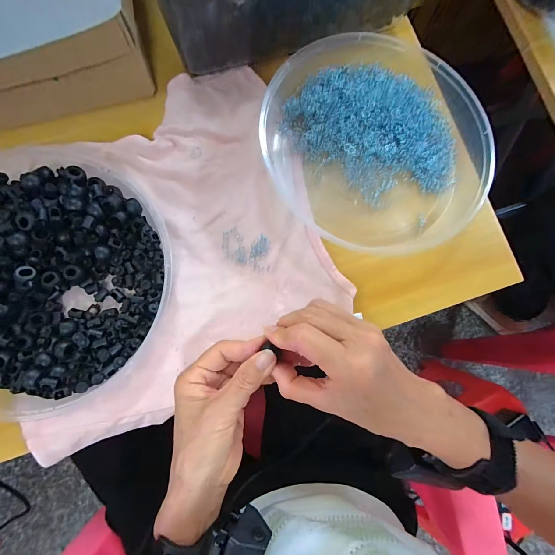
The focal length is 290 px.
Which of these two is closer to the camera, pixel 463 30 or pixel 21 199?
pixel 21 199

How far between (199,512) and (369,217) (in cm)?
30.5

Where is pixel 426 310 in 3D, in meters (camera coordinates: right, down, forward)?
(0.157, 0.035, 0.307)

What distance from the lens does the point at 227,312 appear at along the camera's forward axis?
0.936 ft

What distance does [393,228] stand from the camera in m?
0.312

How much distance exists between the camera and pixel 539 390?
2.786ft

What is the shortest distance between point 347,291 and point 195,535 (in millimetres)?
241

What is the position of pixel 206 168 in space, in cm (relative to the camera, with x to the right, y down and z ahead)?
(-7.6, -11.5, 31.5)

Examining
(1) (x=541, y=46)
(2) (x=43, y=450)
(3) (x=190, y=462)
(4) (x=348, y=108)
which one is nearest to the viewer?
(3) (x=190, y=462)

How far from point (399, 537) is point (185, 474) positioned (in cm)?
23.0

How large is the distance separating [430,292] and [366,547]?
9.28 inches

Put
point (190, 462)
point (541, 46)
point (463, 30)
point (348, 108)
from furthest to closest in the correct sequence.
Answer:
point (463, 30) > point (541, 46) > point (348, 108) > point (190, 462)

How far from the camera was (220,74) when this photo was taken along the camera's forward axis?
1.095ft

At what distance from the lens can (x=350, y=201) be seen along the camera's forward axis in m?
0.312

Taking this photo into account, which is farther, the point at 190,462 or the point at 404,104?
the point at 404,104

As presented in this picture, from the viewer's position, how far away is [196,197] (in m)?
0.308

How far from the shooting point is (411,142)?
12.68 inches

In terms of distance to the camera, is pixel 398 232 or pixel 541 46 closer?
pixel 398 232

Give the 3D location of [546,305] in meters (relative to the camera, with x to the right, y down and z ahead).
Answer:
(0.623, 0.068, 0.682)

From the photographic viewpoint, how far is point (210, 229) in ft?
0.988

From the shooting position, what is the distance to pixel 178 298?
0.941 ft

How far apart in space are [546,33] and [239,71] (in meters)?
0.447

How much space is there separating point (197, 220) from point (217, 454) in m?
0.216
